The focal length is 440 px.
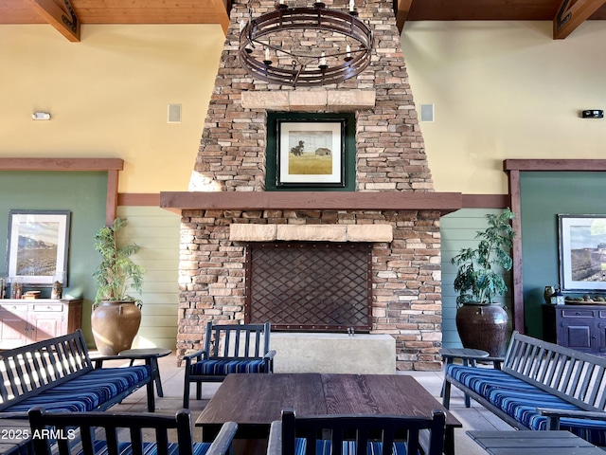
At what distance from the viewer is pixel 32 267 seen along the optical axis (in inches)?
268

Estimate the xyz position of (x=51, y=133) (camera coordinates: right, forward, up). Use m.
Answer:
(-4.03, 7.00, 1.51)

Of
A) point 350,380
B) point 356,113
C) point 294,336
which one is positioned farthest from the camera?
point 356,113

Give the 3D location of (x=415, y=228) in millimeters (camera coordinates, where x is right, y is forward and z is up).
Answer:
(1438, 5586, -18)

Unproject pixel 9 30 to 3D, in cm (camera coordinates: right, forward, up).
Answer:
(-481, 715, 322)

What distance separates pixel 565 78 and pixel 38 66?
333 inches

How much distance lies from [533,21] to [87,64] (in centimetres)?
723

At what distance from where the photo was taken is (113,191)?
679cm

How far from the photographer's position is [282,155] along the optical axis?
20.1 ft

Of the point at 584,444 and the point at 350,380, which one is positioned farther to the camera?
the point at 350,380

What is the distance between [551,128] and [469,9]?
228 centimetres

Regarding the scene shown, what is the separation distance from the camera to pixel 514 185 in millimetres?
6652

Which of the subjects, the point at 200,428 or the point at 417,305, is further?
the point at 417,305

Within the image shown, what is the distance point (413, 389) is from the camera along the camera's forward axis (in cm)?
297

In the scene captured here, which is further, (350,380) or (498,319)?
(498,319)

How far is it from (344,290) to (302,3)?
3.99 meters

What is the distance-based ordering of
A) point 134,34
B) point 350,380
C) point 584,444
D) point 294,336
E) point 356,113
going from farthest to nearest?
1. point 134,34
2. point 356,113
3. point 294,336
4. point 350,380
5. point 584,444

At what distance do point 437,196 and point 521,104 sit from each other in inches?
113

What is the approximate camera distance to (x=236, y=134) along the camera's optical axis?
589cm

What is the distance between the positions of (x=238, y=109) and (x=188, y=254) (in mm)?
2067

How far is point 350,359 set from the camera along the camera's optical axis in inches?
196

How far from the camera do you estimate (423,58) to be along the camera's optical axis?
6965mm

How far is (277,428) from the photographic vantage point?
1584 mm
